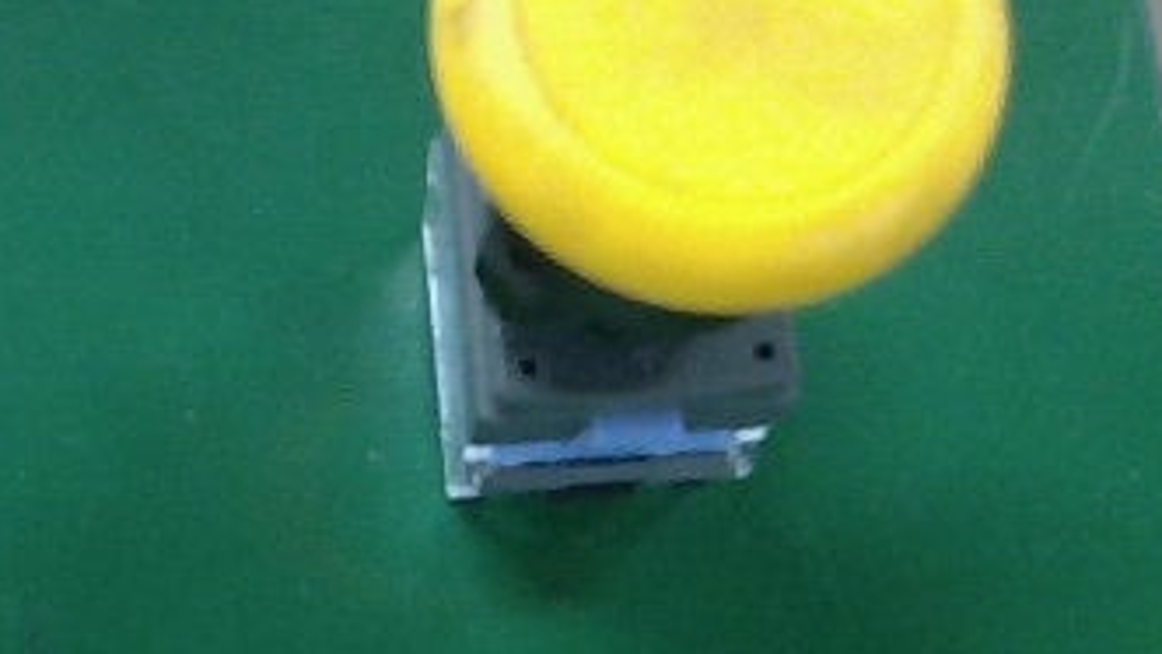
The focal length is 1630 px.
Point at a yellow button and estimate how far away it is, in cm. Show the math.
Position in the image: (722, 54)
Endpoints: (432, 38), (1006, 38)
Apparent size = 1006 - 432 = 574 px
Real size ≈ 4.4 cm
Distance = focal length * real size / apparent size = 1630 * 4.4 / 574 = 12.5 cm
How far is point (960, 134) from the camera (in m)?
0.124
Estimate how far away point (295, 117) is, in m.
0.179
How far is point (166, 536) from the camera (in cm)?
16.8
